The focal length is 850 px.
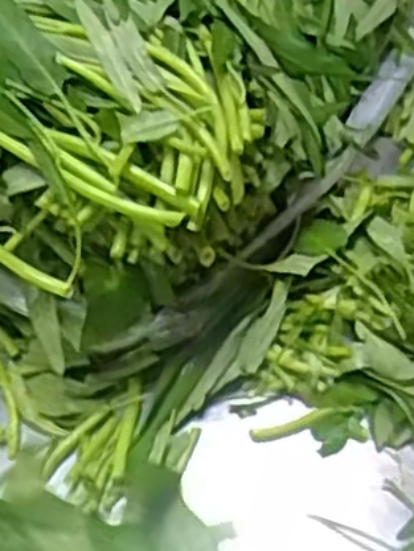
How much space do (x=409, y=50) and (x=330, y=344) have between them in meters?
0.309

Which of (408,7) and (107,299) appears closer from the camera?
(107,299)

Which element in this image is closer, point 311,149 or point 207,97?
point 207,97

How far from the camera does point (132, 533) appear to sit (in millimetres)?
510

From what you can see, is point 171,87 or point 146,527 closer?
point 171,87

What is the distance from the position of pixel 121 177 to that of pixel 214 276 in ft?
0.370

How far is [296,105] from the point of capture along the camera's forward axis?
593mm

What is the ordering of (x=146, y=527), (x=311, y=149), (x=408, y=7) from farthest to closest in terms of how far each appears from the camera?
(x=408, y=7)
(x=311, y=149)
(x=146, y=527)

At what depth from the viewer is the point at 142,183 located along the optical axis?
1.519 ft

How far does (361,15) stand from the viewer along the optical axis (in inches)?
27.72

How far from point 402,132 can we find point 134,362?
0.322 m

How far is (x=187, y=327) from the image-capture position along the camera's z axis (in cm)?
55.3

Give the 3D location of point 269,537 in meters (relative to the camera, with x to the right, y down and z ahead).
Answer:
(0.036, 0.150, 0.521)

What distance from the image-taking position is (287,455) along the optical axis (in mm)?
553

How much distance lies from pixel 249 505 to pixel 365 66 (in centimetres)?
37.3

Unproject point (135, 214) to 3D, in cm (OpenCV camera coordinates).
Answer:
(-3.8, -3.3, 45.4)

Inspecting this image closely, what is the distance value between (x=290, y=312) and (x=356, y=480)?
11.1cm

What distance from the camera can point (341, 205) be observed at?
638 mm

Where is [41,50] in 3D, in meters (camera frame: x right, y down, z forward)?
(-0.094, -0.128, 0.467)

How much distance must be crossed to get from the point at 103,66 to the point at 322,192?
9.34 inches

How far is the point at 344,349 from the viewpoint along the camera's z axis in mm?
554

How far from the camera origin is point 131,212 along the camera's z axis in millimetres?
454

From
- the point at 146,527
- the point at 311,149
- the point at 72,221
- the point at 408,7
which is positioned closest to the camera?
the point at 72,221
